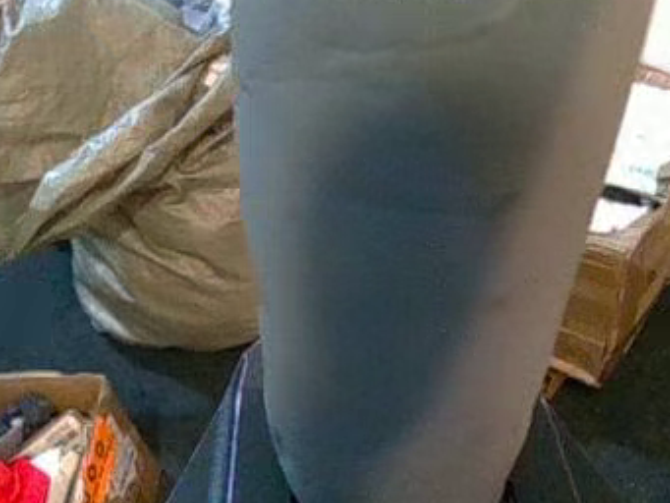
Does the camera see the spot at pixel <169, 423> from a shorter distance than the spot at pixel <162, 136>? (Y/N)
N
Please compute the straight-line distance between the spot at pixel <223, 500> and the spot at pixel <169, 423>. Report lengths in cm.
104.2 centimeters
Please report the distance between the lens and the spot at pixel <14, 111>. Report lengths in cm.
87.8 centimeters
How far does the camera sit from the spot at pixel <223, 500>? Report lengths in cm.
6.8 centimeters
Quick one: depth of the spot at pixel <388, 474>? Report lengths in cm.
6.2 centimeters
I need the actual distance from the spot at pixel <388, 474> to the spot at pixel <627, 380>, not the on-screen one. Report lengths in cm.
100.3 centimeters
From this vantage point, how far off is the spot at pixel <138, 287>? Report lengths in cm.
100.7 centimeters
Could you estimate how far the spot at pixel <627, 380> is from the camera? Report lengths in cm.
99.1 centimeters
